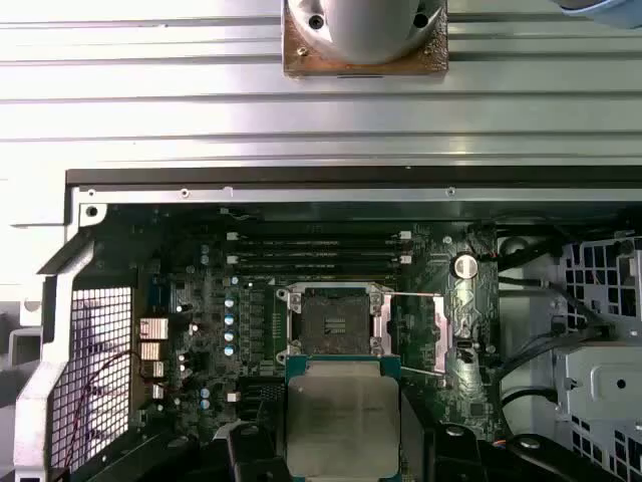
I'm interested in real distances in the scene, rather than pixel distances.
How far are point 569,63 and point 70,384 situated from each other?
1.624 ft

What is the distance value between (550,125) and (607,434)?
27.1 centimetres

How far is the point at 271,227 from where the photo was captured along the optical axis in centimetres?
35.4

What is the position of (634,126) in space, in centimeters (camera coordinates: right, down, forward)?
(30.2, -11.4, 37.7)

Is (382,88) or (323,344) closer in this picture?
(323,344)

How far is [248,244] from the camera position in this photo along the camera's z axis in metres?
0.35

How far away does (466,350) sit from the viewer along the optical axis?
0.34 m

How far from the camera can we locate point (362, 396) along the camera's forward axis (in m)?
0.15

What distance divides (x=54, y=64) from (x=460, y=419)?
510mm

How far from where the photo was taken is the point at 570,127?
378 mm

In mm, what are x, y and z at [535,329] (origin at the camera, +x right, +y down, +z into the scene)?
(196, 77, 358)

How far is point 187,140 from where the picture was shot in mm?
386

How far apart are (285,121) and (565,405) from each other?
32.4 centimetres

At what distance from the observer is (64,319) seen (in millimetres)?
221

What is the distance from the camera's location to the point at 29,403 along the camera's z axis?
202 millimetres

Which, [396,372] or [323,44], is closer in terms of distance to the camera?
[396,372]

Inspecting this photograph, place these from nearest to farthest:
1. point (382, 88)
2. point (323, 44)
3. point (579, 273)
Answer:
point (579, 273)
point (323, 44)
point (382, 88)

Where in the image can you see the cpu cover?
[441,327]
